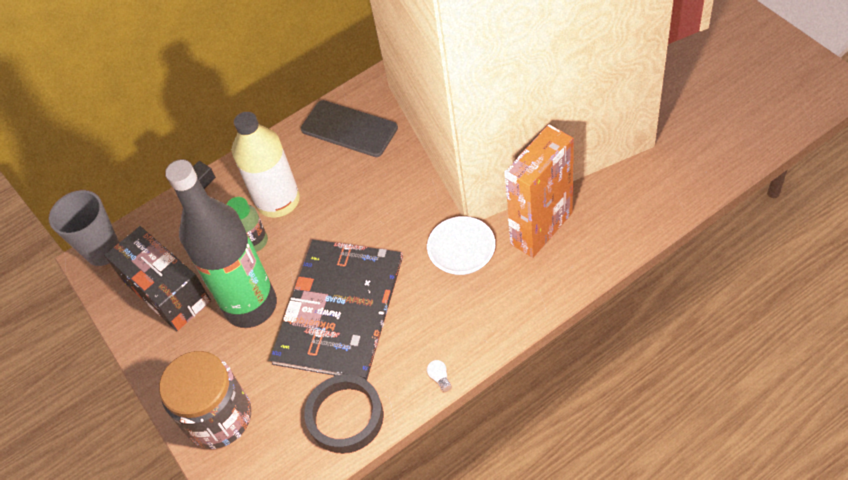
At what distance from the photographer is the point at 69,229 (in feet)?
4.529

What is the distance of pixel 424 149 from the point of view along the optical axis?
1.454 meters

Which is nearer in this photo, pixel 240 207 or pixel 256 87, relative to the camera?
pixel 240 207

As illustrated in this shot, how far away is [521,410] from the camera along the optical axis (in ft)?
6.778

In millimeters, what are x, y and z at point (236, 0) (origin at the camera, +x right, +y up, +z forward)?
(-325, 415, 1698)

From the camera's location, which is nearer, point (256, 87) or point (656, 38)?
point (656, 38)

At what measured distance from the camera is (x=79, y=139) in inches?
66.69

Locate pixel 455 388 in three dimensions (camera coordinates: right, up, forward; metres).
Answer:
(0.040, -0.188, 1.237)

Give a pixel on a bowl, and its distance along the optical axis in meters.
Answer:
(461, 245), 1.349 meters

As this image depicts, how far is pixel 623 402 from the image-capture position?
2049mm

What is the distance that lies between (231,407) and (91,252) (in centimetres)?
35.3

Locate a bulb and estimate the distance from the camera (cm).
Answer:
[439, 374], 122.8 cm

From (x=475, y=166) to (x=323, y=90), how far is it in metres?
0.787

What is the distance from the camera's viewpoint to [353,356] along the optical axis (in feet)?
4.149

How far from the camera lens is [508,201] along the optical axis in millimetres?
1258

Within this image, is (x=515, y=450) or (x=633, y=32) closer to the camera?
(x=633, y=32)

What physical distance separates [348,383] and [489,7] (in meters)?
0.497

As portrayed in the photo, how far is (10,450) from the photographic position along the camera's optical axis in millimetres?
2154

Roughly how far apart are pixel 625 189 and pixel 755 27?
0.371 m
